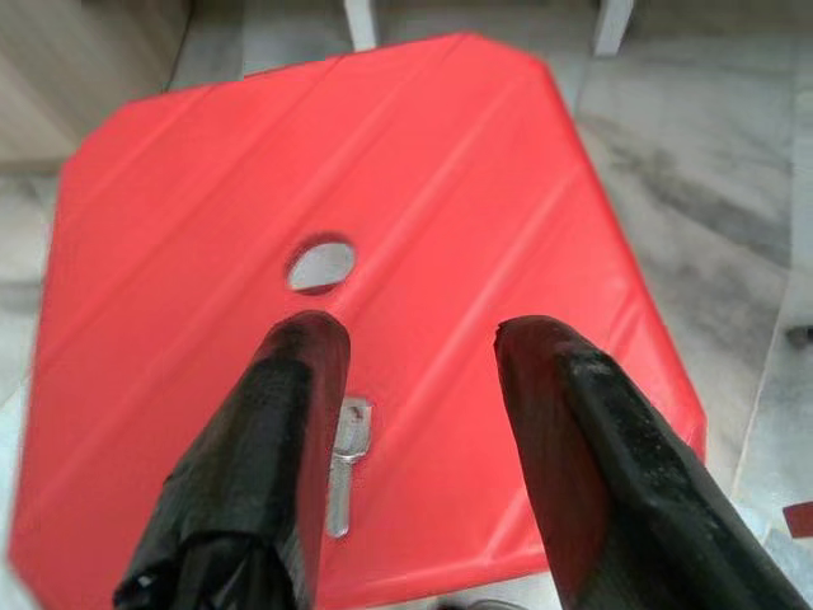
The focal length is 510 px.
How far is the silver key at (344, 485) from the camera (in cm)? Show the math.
True span ≈ 5.0 cm
Edges: (336, 536), (359, 398)
Span in pixels = sqrt((359 - 336)^2 + (536 - 398)^2) = 140 px
Distance = focal length * true span / span in pixels = 510 * 5.0 / 140 = 18.2 cm
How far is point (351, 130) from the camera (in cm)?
25.9
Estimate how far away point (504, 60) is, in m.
0.266
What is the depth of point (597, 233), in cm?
22.0
